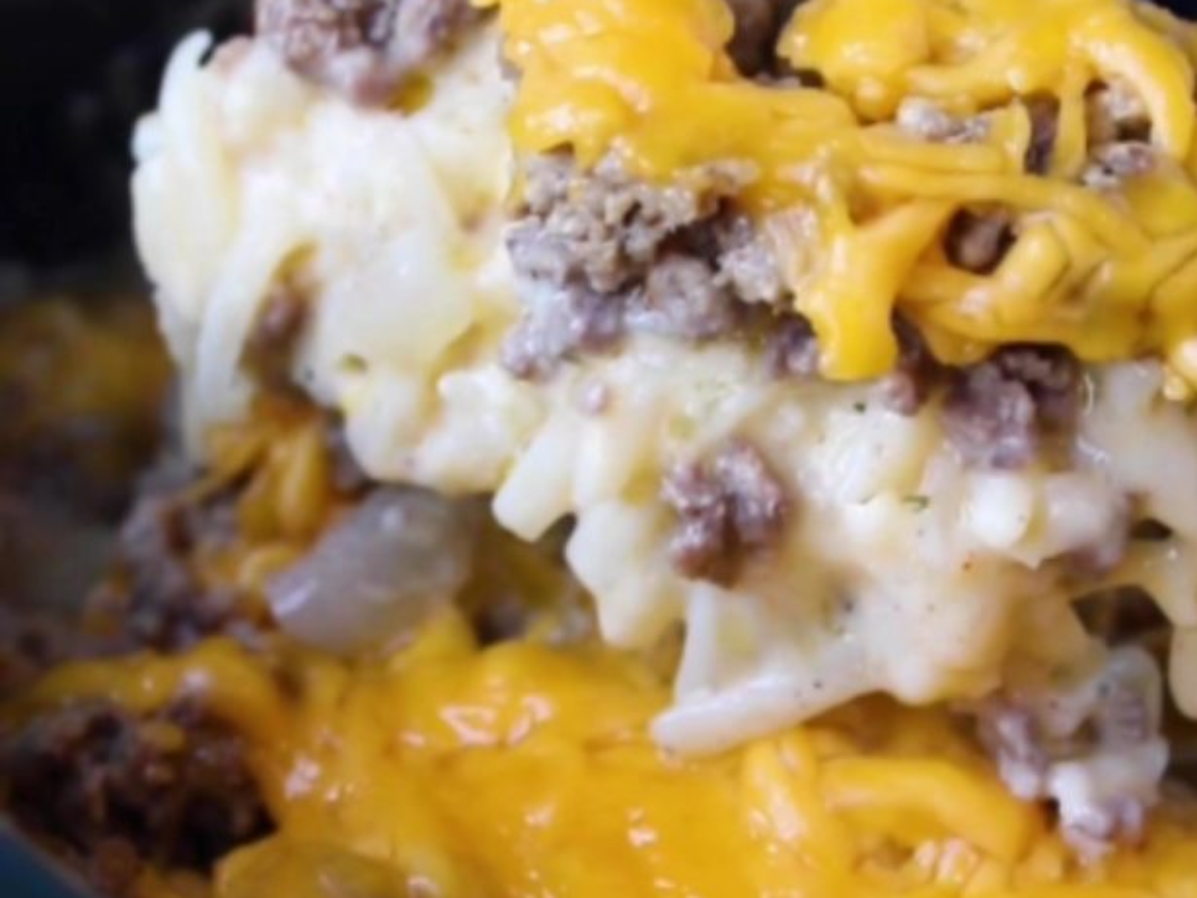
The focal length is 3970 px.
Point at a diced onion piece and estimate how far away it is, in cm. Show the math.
Location: (376, 571)
Edge pixels: (283, 630), (473, 509)
Size in pixels = √((473 - 283)² + (630 - 509)²) = 225 px
True size ≈ 1.7 cm
Depth = focal length · true size / size in pixels = 3970 · 1.7 / 225 = 30.0 cm
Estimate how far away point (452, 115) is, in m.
0.289
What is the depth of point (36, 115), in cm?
35.1
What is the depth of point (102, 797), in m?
0.287
